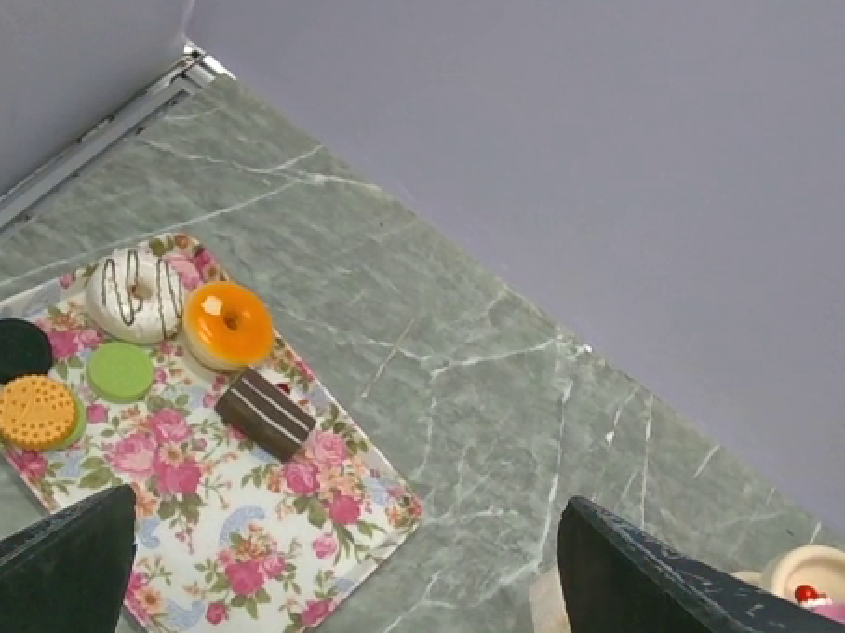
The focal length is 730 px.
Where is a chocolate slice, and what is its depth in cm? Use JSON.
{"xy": [268, 416], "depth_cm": 51.4}
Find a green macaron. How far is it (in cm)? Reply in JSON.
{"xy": [121, 371], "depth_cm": 49.9}
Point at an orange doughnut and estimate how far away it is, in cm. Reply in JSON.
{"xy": [229, 326], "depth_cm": 53.4}
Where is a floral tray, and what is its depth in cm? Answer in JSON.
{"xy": [218, 512], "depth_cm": 49.2}
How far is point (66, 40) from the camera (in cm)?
53.0
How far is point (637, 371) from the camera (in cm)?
75.0
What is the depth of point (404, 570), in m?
0.539
